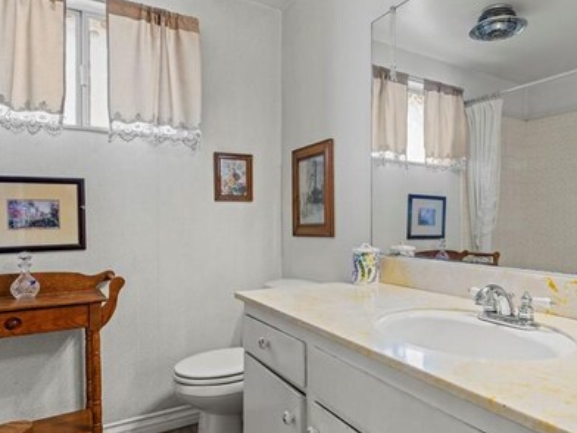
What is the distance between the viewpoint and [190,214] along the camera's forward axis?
2.62 m

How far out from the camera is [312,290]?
1689 mm

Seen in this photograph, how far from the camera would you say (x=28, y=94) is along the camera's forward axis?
2.24m

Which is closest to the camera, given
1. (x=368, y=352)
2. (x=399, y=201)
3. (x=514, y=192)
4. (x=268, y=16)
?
(x=368, y=352)

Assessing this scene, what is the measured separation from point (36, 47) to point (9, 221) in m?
0.83

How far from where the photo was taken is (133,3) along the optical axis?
245 centimetres

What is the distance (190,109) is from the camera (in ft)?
8.30

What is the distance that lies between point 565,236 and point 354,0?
5.24ft

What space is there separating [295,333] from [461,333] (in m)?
0.50

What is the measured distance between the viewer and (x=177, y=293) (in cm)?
259

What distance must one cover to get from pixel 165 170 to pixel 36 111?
0.63 metres

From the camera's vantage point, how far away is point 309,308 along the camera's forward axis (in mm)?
1356

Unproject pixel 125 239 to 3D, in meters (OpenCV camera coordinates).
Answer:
(-0.85, 0.12, 2.47)

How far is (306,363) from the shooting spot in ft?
4.01

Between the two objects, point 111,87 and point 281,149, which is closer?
point 111,87

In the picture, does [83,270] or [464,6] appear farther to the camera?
[83,270]

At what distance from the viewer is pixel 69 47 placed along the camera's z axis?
2442 mm

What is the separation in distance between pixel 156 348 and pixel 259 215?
97 cm

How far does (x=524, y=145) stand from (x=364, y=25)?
1125mm

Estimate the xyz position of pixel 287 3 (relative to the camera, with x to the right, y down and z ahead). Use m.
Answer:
(0.01, -1.37, 2.79)

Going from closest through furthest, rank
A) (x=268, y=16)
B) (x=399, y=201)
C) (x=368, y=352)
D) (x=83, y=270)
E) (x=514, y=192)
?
(x=368, y=352)
(x=514, y=192)
(x=399, y=201)
(x=83, y=270)
(x=268, y=16)

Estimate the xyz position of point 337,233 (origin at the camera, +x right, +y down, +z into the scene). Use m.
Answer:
(0.27, 0.09, 2.28)

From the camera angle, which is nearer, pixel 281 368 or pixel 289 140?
pixel 281 368
